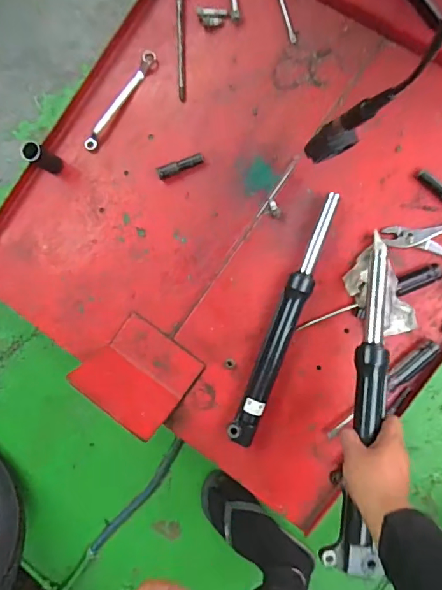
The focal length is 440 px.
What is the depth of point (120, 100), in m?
0.747
